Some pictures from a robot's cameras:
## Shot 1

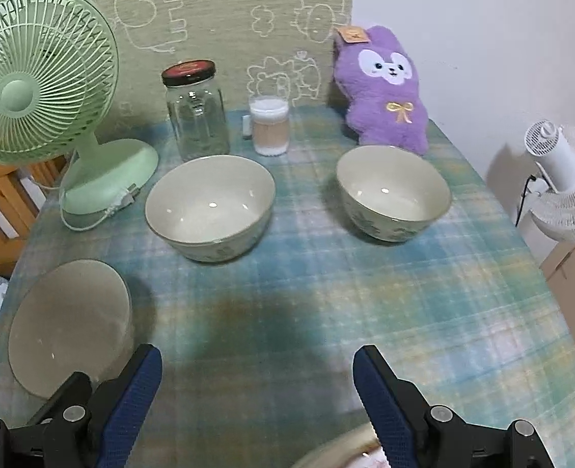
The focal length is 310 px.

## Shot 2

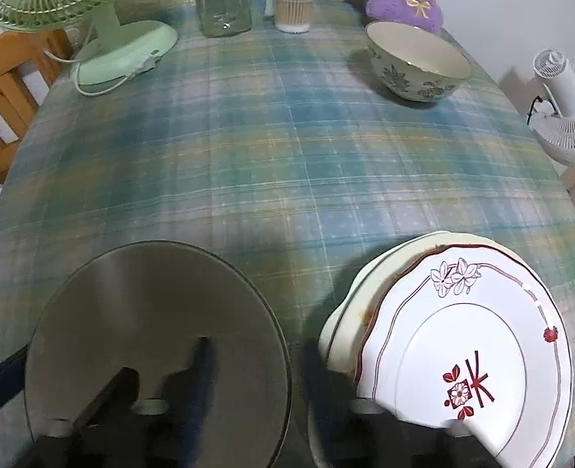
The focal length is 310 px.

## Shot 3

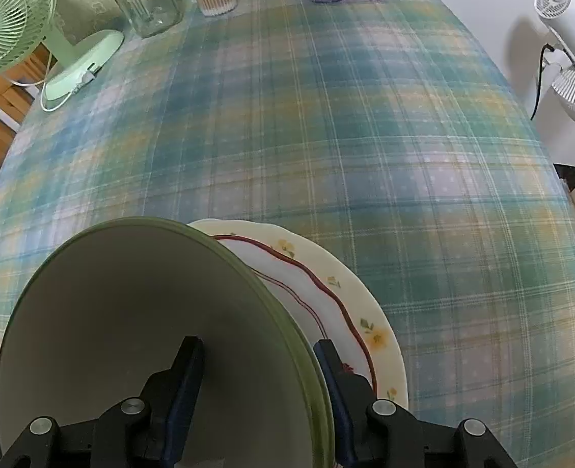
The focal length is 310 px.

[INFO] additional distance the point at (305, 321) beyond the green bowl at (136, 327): 3 cm.
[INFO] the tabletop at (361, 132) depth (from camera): 24 cm.
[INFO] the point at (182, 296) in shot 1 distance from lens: 29 cm.
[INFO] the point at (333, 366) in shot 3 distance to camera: 9 cm.
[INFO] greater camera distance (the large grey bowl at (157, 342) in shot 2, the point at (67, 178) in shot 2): The point at (67, 178) in shot 2.
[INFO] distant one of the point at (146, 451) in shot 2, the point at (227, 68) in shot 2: The point at (227, 68) in shot 2.
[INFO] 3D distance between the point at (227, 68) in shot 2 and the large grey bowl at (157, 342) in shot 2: 33 cm.
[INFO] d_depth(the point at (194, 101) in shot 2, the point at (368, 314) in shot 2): 15 cm.
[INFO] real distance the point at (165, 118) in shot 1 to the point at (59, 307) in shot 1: 40 cm.
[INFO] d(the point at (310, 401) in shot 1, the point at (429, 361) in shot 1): 11 cm.
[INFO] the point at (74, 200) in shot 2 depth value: 24 cm.
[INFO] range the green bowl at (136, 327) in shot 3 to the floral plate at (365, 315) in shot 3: 10 cm.
